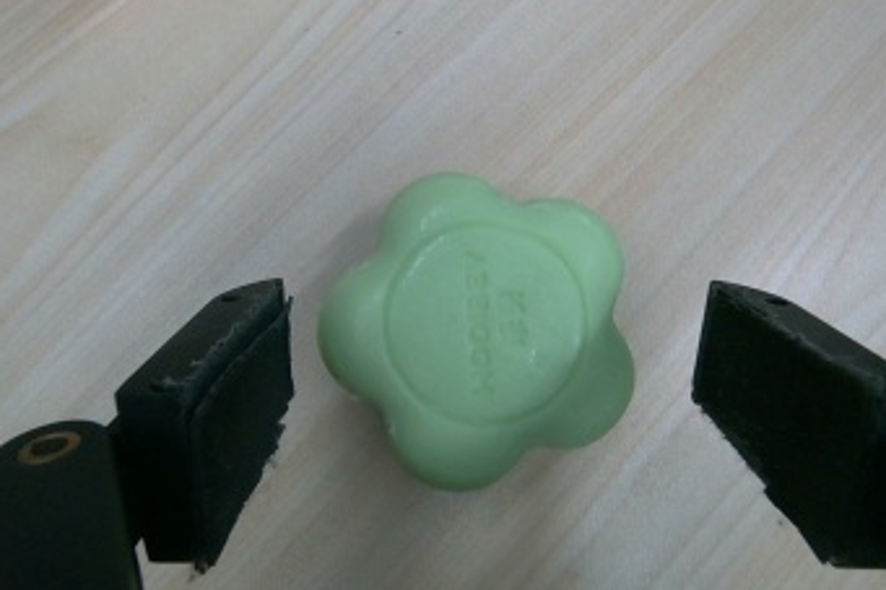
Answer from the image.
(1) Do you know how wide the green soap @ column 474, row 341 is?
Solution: Probably around 0.060m.
